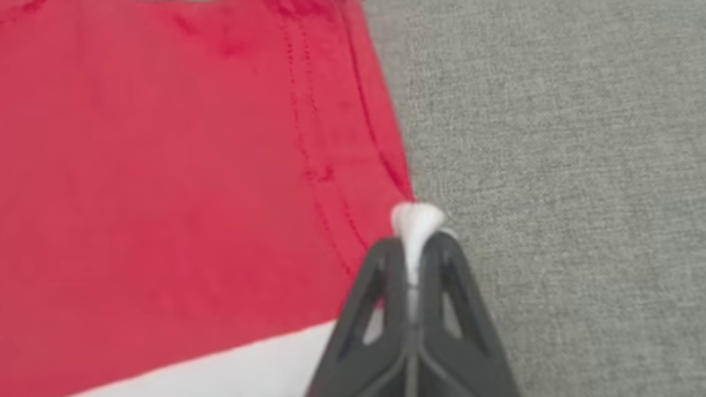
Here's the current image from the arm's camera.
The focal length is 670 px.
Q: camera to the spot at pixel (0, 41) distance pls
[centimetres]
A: 21.4 cm.
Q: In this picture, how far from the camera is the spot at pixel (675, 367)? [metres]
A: 0.148 m.
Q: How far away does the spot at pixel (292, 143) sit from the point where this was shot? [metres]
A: 0.179 m.
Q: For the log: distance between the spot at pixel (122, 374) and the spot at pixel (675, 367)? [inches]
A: 4.8 in.
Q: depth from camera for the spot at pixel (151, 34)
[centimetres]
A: 20.9 cm.
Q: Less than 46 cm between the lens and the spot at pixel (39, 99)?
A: Yes.
